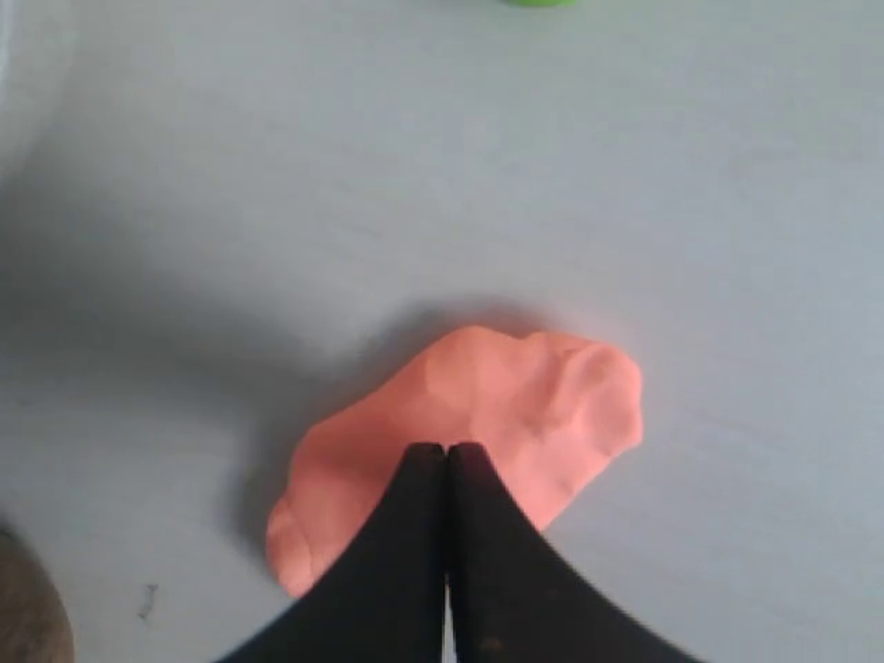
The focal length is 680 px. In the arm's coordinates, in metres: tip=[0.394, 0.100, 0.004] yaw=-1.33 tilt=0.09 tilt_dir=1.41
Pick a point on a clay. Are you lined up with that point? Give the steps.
Clay: pixel (547, 399)
Spot straight below the gripper: (455, 431)
Gap right in the picture ≈ 0.018 m
Gap up in the picture ≈ 0.013 m
Picture right, in the arm's axes = (cos(yaw), sin(yaw)) = (cos(-1.33), sin(-1.33)) = (0.238, -0.971)
Picture up, in the arm's axes = (-sin(yaw), cos(yaw)) = (0.971, 0.238)
Move = gap right × picture right + gap up × picture up = 0.018 × (0.238, -0.971) + 0.013 × (0.971, 0.238) = (0.017, -0.014) m
New position = tip + move = (0.394, 0.100) + (0.017, -0.014) = (0.411, 0.086) m
Length of the move = √(0.017² + (-0.014)²) = 0.022 m
Lined up (within 0.02 m)? 0.022 ≥ 0.02, so no
